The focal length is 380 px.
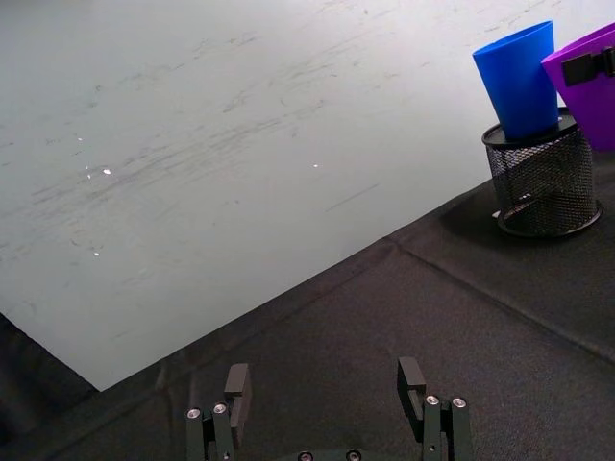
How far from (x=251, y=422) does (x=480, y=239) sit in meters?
0.281

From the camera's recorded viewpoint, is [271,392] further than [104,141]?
No

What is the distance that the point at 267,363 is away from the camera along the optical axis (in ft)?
1.151

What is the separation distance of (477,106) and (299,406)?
0.701 m

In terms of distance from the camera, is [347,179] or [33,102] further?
[347,179]

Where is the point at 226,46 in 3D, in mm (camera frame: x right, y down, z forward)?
(-131, -282, 595)

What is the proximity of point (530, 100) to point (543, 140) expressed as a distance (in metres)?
0.035

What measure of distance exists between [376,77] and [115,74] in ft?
1.411

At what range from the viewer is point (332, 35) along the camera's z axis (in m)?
0.637

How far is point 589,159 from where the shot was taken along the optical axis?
322 millimetres

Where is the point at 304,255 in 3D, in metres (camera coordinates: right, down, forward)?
(-0.010, 0.062, 0.750)

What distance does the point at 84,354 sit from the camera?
0.676 meters

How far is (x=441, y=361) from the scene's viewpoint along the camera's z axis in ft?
0.923

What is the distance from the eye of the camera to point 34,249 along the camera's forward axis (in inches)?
23.63

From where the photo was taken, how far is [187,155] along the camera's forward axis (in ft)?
2.057

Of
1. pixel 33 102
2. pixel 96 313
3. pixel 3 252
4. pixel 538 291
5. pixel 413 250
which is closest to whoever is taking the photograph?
pixel 538 291

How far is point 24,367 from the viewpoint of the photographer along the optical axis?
0.586 meters

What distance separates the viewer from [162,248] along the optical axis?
2.171ft

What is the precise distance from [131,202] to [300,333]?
0.407 metres

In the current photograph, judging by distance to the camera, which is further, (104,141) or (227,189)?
(227,189)

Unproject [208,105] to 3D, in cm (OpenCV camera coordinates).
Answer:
(-16.4, -19.4, 61.3)

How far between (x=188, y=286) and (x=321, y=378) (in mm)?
451

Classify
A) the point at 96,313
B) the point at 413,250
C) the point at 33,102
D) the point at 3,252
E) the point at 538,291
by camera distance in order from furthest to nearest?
the point at 96,313 > the point at 3,252 > the point at 33,102 > the point at 413,250 > the point at 538,291
